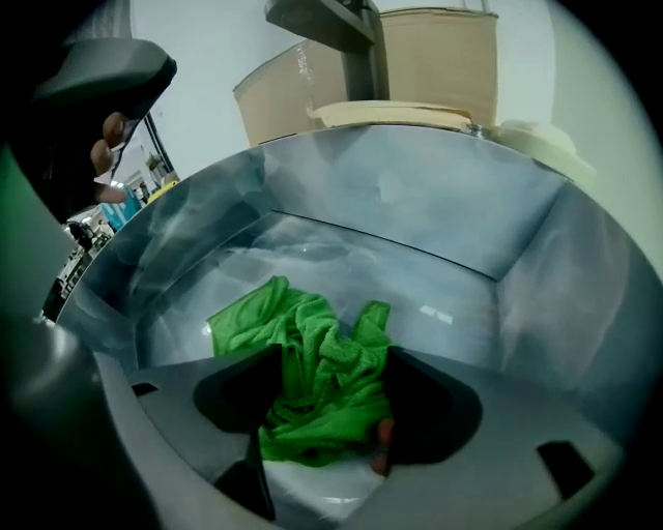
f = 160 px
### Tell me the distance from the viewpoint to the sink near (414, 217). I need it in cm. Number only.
15.2

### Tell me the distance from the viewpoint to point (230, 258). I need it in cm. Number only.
21.9

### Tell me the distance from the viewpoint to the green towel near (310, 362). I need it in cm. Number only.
8.4

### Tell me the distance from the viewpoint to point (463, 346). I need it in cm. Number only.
10.3

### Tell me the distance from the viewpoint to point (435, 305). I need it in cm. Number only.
13.2

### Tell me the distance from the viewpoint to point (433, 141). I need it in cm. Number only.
9.2

